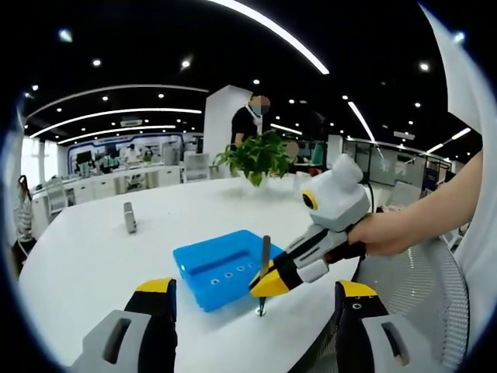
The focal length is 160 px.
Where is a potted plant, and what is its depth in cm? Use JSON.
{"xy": [261, 157], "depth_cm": 73.0}
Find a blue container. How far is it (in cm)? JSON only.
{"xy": [218, 267], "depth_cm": 29.5}
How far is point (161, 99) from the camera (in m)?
3.419
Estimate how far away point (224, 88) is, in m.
2.837
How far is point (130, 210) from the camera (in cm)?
38.1
